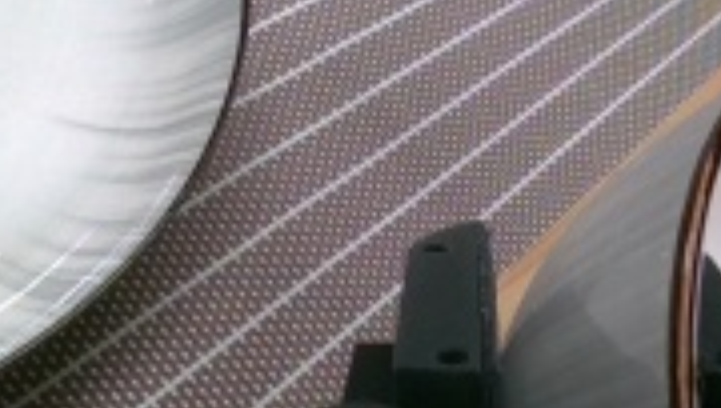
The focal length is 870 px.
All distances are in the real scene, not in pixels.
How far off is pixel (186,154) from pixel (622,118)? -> 13.3 cm
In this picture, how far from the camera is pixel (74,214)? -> 14.9 cm
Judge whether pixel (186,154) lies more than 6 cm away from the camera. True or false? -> true
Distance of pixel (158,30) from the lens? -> 16.8 cm
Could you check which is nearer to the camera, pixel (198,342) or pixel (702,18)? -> pixel (198,342)
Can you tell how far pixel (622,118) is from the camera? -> 23.3 cm
